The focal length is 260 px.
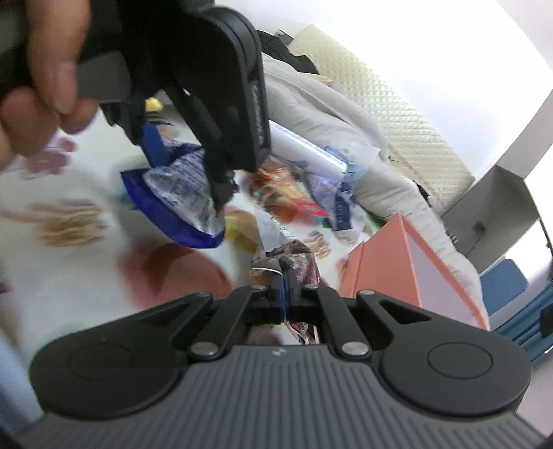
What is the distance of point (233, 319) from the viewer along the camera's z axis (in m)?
0.072

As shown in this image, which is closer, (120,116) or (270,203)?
(120,116)

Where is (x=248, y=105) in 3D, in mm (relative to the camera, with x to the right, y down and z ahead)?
(-14, -48, 106)

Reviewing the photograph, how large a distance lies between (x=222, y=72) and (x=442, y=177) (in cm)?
209.0

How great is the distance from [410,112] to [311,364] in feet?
6.716

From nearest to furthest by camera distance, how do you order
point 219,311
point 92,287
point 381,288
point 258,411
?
point 258,411, point 219,311, point 92,287, point 381,288

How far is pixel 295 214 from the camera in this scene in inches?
16.82

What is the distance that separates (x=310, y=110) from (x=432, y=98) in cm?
156.6

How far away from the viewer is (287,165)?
1.803 ft

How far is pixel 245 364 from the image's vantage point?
0.051m

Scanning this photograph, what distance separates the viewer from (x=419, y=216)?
27.92 inches

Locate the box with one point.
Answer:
(411,263)

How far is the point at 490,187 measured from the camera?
1578mm

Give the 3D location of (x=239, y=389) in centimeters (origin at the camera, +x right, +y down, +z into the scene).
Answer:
(-0.8, 3.6, 4.3)

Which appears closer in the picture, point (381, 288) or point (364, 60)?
point (381, 288)

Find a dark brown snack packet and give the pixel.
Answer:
(290, 259)

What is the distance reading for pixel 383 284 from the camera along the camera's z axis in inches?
9.76

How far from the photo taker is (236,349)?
5.7 cm

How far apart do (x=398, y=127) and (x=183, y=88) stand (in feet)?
6.430
